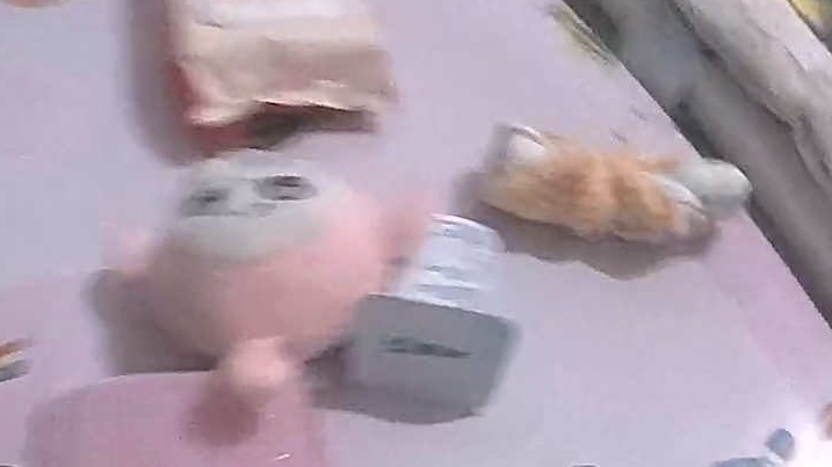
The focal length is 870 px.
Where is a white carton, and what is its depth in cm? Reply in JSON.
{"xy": [436, 321], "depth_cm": 32.6}
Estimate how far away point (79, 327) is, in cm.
38.4
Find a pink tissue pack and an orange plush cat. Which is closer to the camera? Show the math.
Pink tissue pack: pixel (274, 14), depth ≈ 44.1 cm
Orange plush cat: pixel (610, 188), depth ≈ 38.4 cm
Depths: 38.4 < 44.1
Answer: orange plush cat
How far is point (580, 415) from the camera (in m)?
0.357
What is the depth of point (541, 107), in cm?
47.1
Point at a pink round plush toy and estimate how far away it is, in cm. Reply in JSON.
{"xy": [251, 263], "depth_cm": 32.2}
